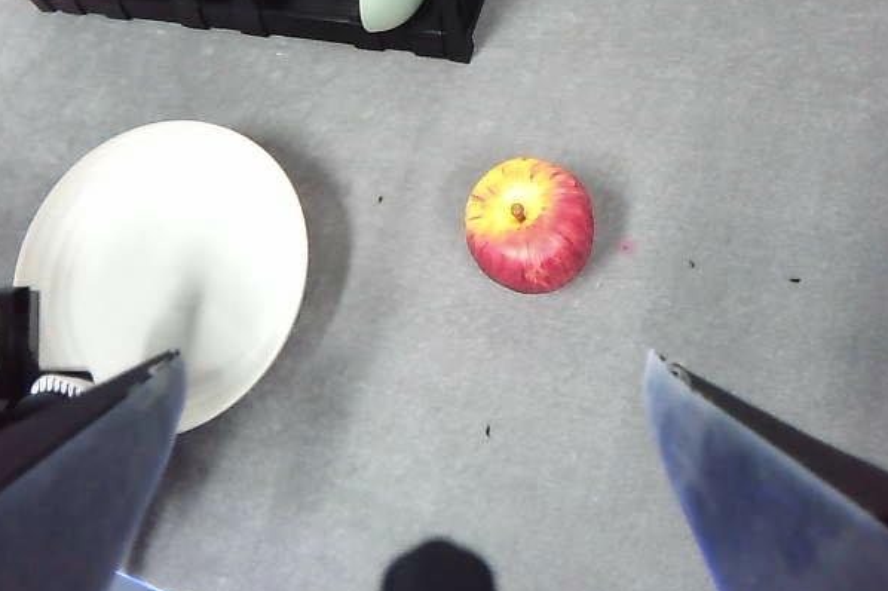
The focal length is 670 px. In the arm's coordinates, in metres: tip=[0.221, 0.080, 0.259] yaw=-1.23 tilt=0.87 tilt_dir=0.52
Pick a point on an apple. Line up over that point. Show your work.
Apple: at (530, 224)
Where the gripper would land: (520, 508)
Offset right in the picture ≈ 0.017 m
Offset up in the picture ≈ 0.129 m
Picture right, in the arm's axes = (cos(yaw), sin(yaw)) = (cos(-1.23), sin(-1.23)) = (0.334, -0.942)
Picture up, in the arm's axes = (-sin(yaw), cos(yaw)) = (0.942, 0.334)
Move = offset right × picture right + offset up × picture up = 0.017 × (0.334, -0.942) + 0.129 × (0.942, 0.334) = (0.127, 0.027) m
New position = tip + move = (0.221, 0.080) + (0.127, 0.027) = (0.348, 0.107) m
Distance to move = √(0.127² + 0.027²) = 0.130 m
Lined up to begin with (within 0.02 m)? 0.130 ≥ 0.02, so no
